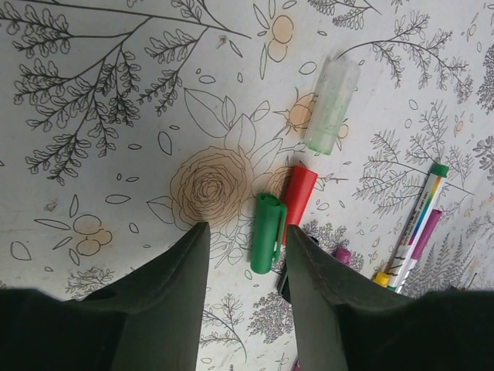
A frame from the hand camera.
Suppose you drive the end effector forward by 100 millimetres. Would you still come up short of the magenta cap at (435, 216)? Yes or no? no
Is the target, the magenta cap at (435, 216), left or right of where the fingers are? right
